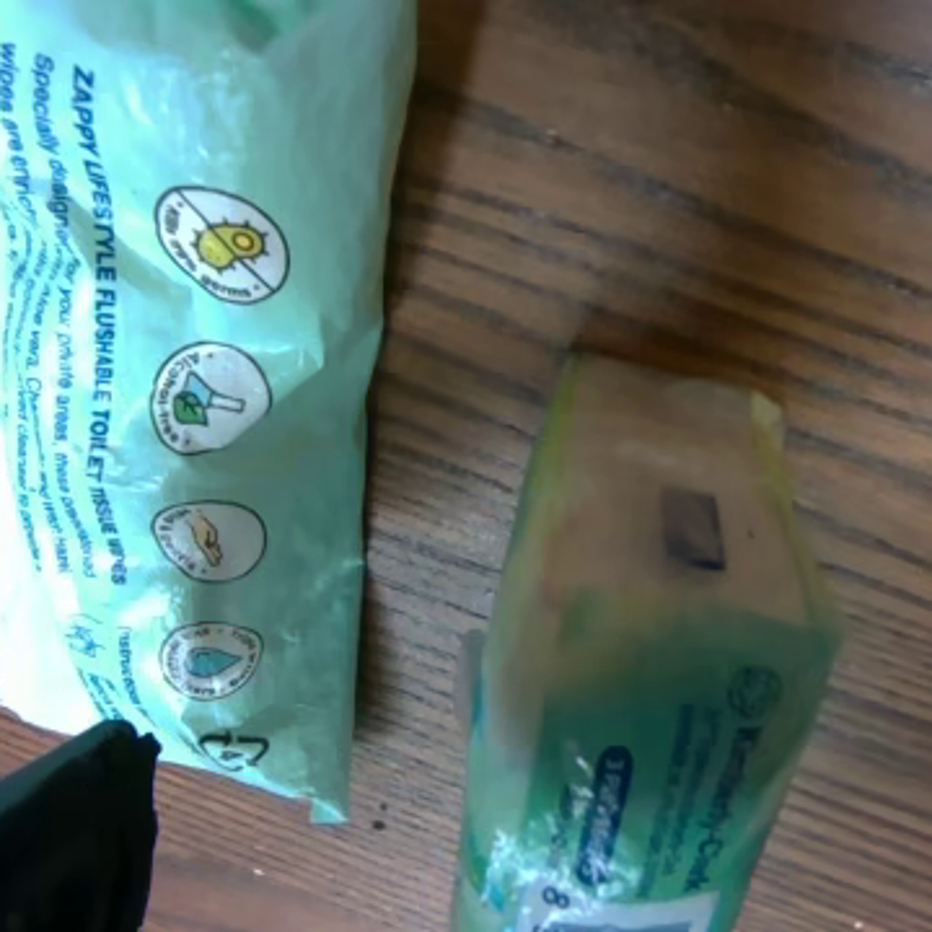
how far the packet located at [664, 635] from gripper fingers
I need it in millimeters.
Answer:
42
